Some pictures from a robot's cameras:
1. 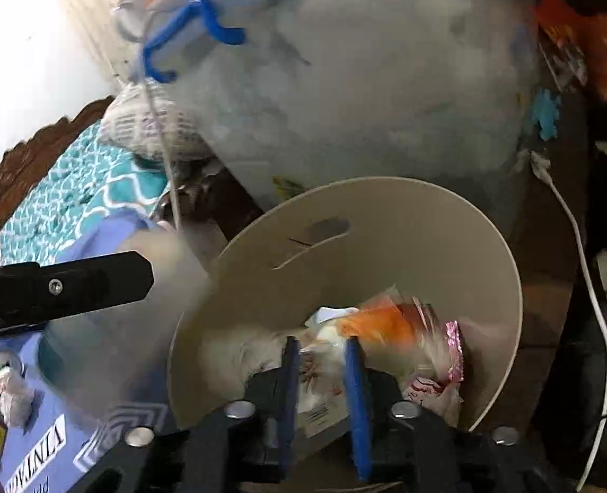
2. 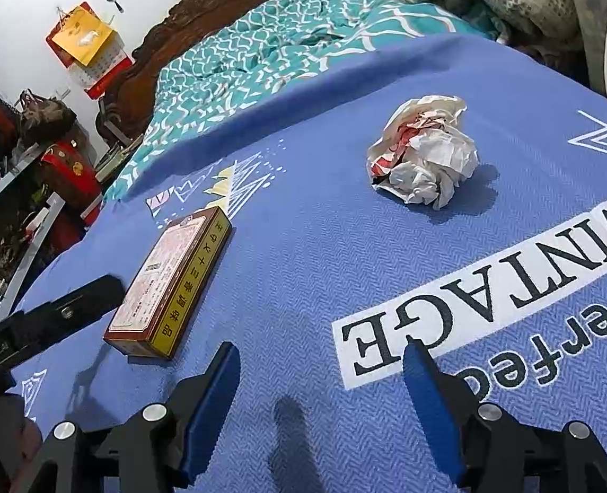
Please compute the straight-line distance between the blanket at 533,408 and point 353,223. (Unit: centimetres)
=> Roughly 14.2 centimetres.
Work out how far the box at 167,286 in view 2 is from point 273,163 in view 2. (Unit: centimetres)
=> Roughly 18.4 centimetres.
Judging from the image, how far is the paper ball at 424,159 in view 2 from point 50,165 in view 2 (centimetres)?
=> Roughly 211.7 centimetres.
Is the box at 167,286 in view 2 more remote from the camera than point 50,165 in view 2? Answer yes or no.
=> No.
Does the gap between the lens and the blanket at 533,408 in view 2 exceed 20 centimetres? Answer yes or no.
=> No.
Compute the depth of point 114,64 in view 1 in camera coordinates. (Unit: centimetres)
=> Roughly 172.8 centimetres.
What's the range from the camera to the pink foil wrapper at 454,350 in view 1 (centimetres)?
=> Roughly 14.5 centimetres.
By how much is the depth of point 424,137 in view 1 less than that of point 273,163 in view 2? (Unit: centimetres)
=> 10.3 centimetres.
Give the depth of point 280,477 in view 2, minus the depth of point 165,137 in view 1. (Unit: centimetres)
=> -37.1 centimetres.
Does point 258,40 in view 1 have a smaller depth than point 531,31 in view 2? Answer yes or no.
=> Yes.
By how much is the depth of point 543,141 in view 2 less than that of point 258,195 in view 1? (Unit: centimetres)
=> 31.5 centimetres.
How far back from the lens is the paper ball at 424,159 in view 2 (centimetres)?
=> Roughly 15.2 centimetres.
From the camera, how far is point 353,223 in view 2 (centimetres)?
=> Roughly 19.6 centimetres.
